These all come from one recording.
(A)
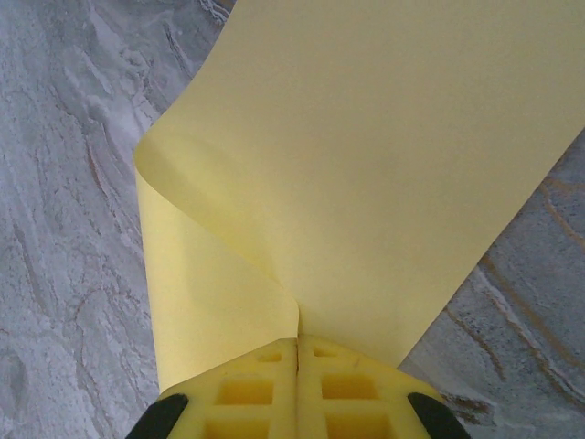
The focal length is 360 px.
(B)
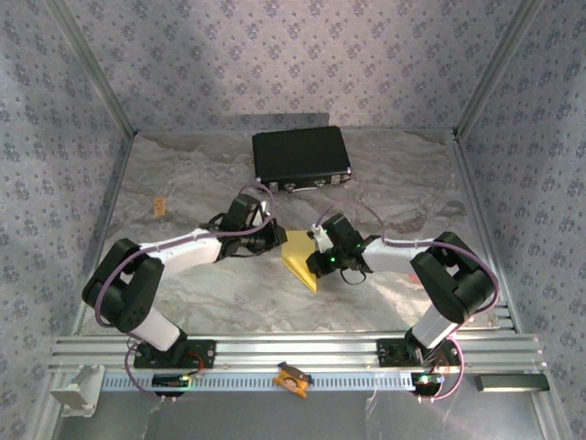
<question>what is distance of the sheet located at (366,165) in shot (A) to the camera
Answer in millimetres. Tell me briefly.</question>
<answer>Roughly 89 mm from the viewpoint.</answer>
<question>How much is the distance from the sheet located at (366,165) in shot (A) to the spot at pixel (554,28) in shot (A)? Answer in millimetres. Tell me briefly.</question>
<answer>Roughly 47 mm.</answer>
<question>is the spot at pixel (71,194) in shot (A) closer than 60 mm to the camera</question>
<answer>no</answer>
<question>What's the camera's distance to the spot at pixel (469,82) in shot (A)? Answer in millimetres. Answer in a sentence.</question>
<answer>It's roughly 80 mm from the lens.</answer>
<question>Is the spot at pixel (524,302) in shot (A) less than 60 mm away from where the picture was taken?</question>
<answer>no</answer>
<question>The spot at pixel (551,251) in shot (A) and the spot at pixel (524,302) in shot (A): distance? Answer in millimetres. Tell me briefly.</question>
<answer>About 12 mm apart.</answer>
